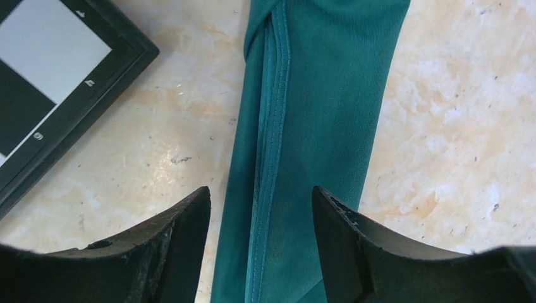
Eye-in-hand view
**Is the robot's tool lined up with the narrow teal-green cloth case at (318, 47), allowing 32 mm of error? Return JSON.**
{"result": false}

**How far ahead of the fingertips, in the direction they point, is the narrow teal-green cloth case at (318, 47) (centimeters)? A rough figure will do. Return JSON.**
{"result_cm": 6}

